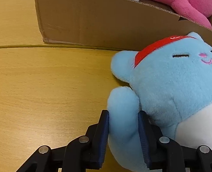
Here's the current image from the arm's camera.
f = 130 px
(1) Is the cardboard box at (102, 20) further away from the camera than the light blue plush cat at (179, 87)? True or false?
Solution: True
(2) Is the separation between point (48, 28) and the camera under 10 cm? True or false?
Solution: False
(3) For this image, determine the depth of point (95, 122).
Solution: 14.8 cm
